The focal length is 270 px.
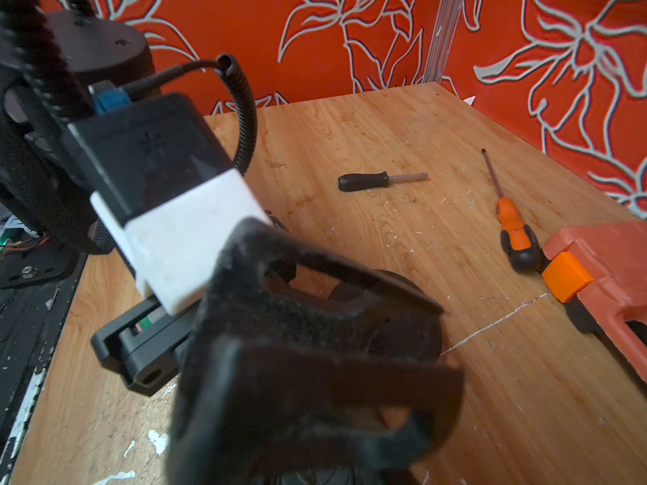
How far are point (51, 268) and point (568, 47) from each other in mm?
794

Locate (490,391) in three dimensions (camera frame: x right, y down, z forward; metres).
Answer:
(0.143, 0.119, 0.239)

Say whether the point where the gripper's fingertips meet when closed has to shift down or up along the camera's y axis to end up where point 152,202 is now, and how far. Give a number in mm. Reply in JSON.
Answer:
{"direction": "up", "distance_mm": 57}

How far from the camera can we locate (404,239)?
35.2 centimetres

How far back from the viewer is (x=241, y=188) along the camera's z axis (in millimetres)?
70

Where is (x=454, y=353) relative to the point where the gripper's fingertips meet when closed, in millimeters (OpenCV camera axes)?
(124, 48, 163)

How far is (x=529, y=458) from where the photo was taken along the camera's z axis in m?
0.211

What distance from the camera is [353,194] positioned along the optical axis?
16.14 inches

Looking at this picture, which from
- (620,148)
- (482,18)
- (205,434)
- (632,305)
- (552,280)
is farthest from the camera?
(482,18)

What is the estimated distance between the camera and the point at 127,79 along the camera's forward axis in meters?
0.116

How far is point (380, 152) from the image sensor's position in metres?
0.483

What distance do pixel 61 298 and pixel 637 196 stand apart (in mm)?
763

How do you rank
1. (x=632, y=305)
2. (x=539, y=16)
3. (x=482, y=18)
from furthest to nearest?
(x=482, y=18), (x=539, y=16), (x=632, y=305)

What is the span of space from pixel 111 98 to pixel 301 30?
2.079 ft

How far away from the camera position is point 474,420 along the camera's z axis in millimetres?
225

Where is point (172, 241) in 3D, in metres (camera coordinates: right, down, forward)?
(-0.034, 0.000, 0.060)

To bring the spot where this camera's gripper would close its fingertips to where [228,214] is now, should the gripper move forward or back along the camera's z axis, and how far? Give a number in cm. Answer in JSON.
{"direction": "back", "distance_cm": 2.9}

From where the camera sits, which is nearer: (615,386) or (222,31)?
(615,386)

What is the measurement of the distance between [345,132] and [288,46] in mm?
242

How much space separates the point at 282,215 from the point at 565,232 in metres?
0.321

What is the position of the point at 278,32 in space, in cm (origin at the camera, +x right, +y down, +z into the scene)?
(-9.7, -41.6, 56.4)

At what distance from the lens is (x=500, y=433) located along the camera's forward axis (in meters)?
0.220

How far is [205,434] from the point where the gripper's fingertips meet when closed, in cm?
5.7

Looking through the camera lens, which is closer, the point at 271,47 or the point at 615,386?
the point at 615,386

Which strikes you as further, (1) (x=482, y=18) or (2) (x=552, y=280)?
(1) (x=482, y=18)

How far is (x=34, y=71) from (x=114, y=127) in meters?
0.029

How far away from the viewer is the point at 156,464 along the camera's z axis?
0.062 meters
